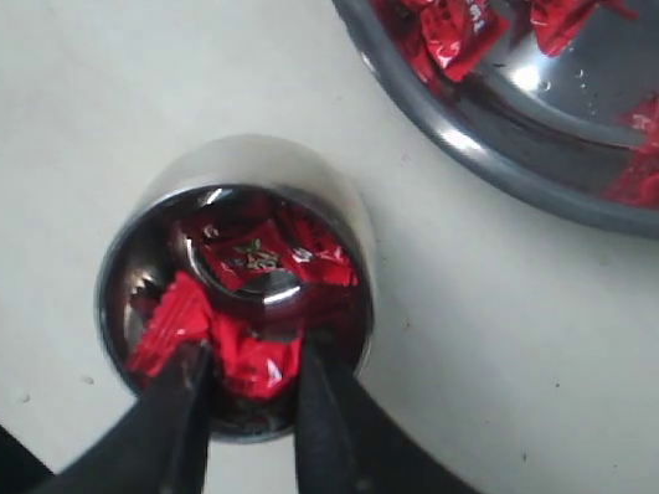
planar TCP move to the red candy at pixel (260, 358) - Right by 0.1 centimeters, up by 0.8 centimeters.
